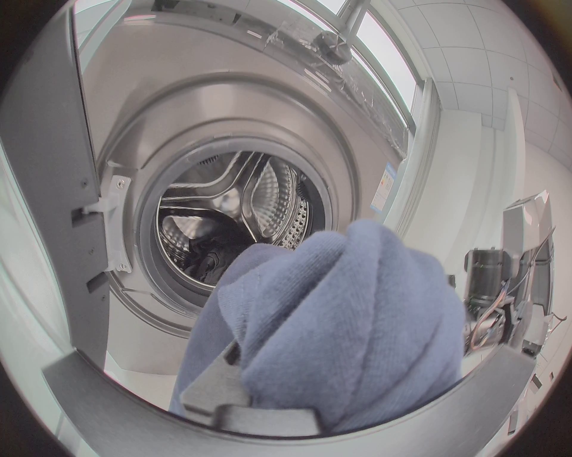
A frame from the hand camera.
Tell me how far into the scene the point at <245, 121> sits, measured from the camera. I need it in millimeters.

about 153 mm

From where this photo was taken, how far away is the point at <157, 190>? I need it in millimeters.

about 136 mm

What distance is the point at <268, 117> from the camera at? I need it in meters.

about 0.161 m

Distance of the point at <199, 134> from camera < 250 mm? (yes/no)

yes

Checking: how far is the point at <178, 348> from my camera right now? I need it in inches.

about 9.2 in

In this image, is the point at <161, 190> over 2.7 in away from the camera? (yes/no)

yes

